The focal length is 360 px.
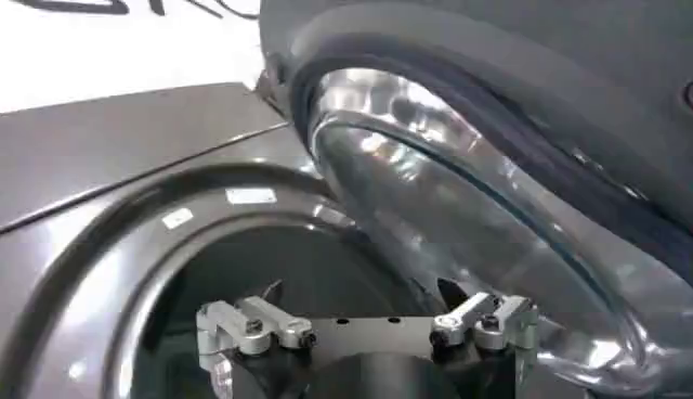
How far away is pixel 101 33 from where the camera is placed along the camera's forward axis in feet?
6.108

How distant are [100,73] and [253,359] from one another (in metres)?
2.029

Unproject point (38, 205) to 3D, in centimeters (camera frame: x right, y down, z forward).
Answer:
(-28.3, 0.1, 32.4)

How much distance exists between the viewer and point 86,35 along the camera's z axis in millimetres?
1788

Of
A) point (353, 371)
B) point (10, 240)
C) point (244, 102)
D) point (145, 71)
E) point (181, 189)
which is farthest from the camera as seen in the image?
point (145, 71)

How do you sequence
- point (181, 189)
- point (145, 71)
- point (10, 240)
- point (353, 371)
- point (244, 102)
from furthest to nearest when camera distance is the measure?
point (145, 71) → point (244, 102) → point (181, 189) → point (10, 240) → point (353, 371)

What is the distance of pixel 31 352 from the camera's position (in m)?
0.264

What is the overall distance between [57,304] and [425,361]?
31.2cm

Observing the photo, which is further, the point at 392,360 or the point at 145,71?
the point at 145,71

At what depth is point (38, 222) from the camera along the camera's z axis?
1.032 ft

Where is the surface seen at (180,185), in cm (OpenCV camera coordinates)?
(-19.9, -2.2, 42.3)

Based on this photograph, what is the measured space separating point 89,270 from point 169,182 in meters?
0.129

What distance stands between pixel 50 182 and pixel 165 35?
7.348 ft

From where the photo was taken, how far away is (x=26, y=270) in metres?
0.287

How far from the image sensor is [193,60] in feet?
7.095

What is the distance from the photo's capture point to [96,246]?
0.332 m

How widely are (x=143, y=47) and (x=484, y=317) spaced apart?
7.769 ft

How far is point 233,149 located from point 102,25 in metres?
2.012

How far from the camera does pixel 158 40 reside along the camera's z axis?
6.893ft

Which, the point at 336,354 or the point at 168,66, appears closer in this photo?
the point at 336,354

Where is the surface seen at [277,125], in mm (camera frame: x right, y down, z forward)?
(-121, -137, 621)

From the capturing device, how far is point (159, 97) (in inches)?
20.80

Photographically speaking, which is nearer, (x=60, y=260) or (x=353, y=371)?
(x=353, y=371)
